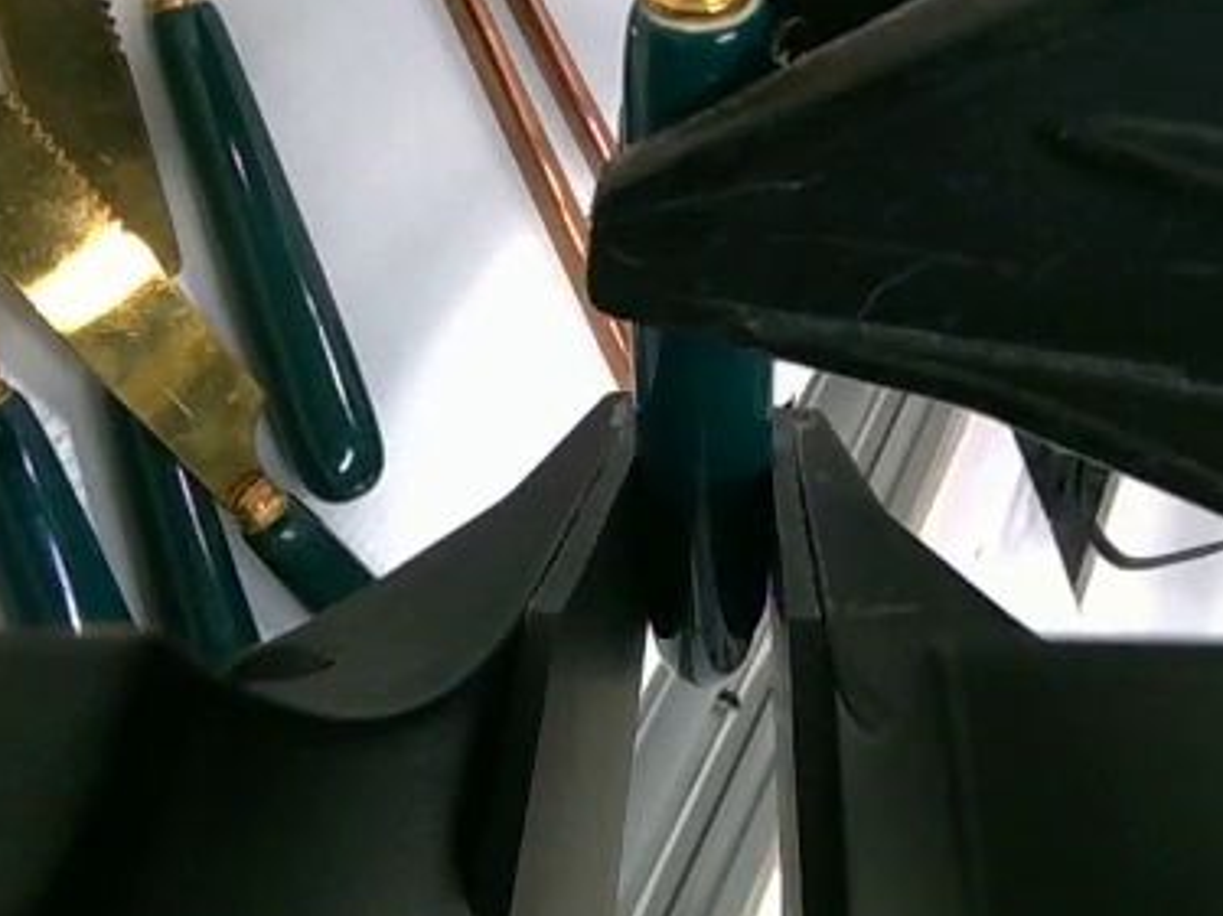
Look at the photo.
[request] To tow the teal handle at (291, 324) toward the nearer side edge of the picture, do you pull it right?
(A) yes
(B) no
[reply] B
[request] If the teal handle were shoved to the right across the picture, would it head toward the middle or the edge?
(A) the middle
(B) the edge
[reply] A
